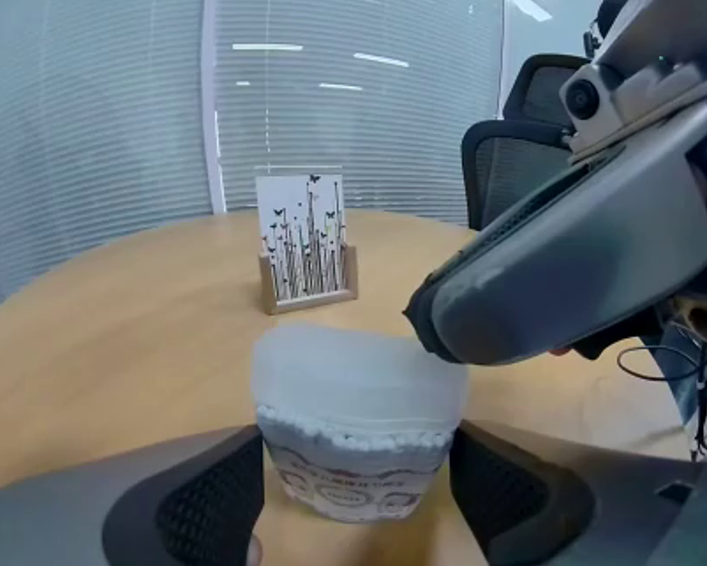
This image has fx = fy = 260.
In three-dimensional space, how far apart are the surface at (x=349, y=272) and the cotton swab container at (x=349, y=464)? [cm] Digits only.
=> 23
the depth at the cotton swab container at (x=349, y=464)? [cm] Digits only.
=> 7
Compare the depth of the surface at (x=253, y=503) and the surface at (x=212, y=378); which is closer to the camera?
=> surface at (x=253, y=503)
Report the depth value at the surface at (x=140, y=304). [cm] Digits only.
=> 27
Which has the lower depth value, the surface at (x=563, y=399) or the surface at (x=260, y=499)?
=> surface at (x=260, y=499)
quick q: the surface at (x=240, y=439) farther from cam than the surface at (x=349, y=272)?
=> no
